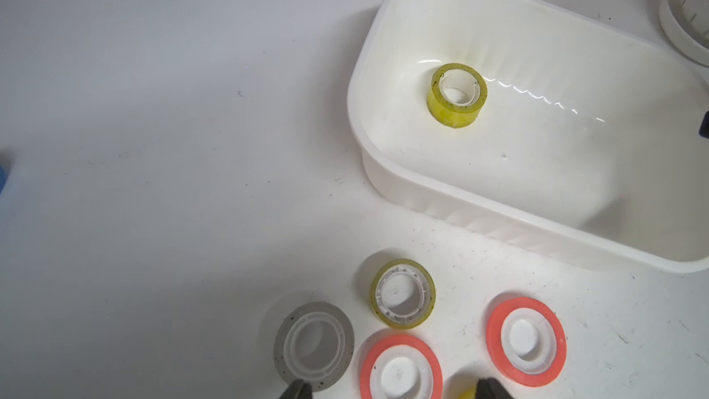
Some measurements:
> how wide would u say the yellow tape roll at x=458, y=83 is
4 cm
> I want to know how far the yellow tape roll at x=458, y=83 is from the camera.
25 cm
